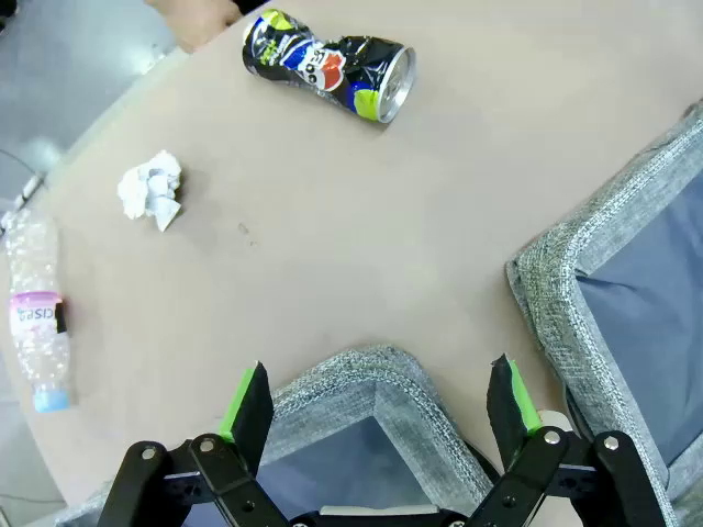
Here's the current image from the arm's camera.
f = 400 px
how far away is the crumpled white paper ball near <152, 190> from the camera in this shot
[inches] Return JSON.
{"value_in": 10.0}
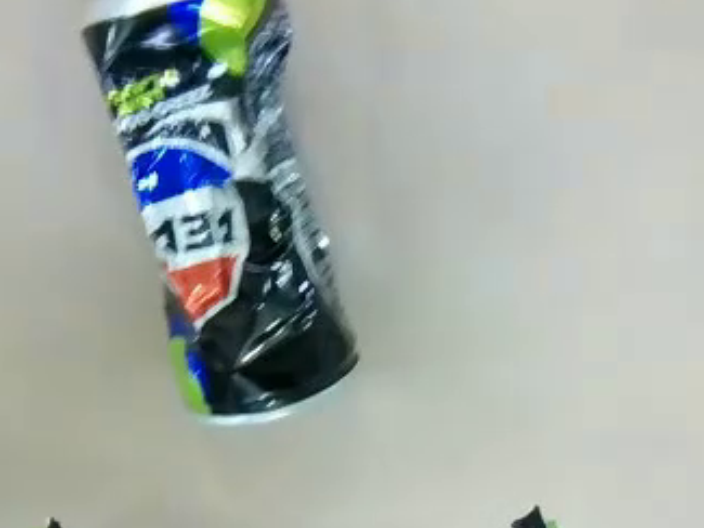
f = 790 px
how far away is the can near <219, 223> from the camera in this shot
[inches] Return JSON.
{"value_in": 7.4}
